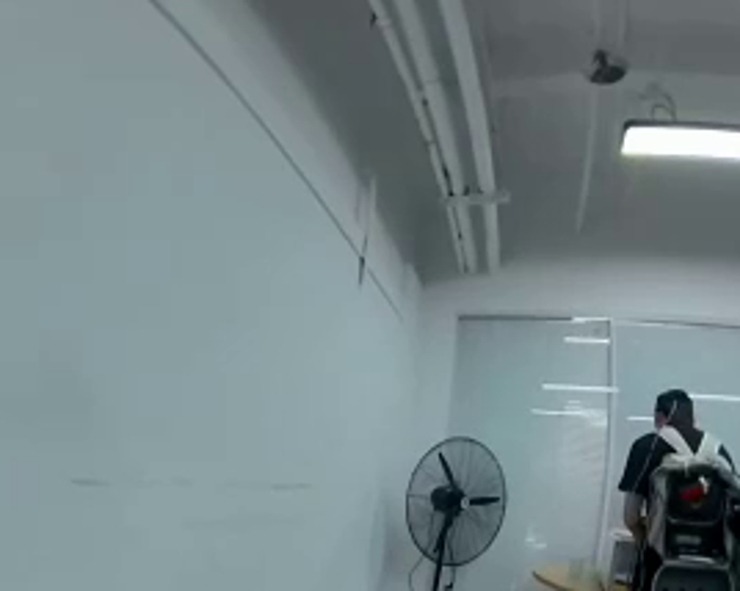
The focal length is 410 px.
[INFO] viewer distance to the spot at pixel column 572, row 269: 3.20 m
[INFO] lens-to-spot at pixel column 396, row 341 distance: 2.64 m
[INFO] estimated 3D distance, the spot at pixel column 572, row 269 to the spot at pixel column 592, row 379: 0.83 m
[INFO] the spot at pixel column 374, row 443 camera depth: 2.16 m
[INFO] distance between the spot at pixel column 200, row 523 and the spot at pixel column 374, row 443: 1.41 m
